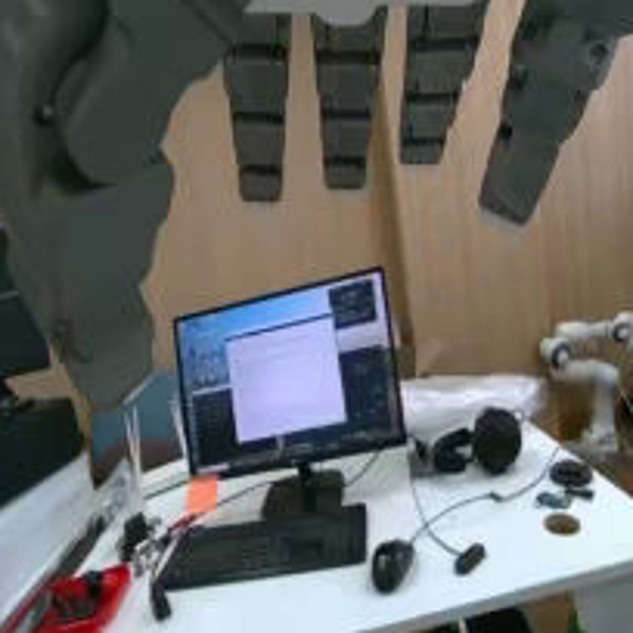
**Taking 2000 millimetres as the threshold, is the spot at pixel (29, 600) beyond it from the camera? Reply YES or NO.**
NO

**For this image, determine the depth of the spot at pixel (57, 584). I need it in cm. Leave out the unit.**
88.8

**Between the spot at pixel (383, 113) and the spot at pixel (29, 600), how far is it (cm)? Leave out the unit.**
225.7

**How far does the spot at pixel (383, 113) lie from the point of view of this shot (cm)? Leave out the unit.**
243.1

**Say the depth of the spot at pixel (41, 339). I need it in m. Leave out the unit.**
1.047

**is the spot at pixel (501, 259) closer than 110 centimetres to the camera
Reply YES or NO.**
NO

